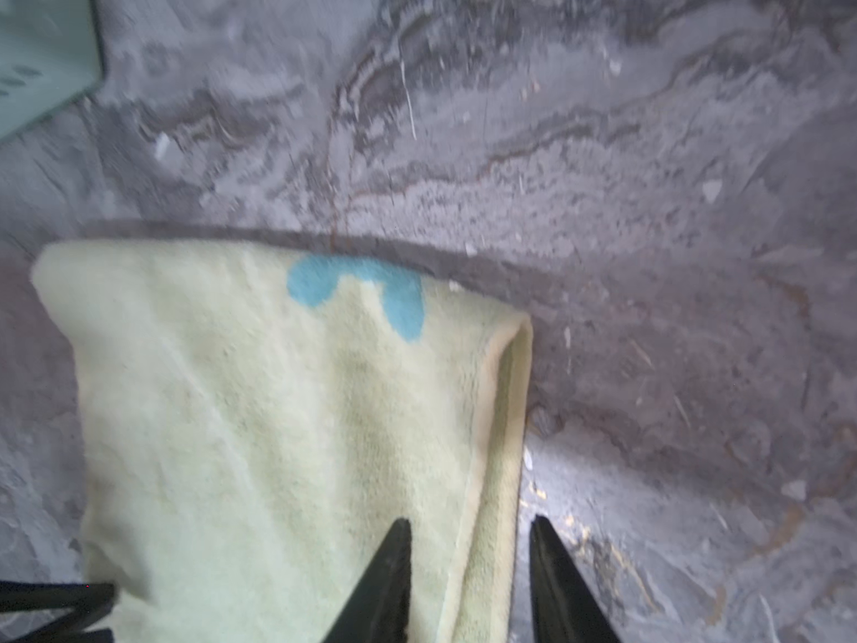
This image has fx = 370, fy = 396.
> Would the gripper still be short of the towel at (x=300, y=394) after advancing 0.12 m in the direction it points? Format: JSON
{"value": false}
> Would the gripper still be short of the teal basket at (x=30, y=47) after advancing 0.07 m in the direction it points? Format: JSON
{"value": true}
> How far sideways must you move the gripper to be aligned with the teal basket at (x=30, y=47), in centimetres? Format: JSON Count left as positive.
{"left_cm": 19.3}
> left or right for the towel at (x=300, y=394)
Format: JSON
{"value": "left"}
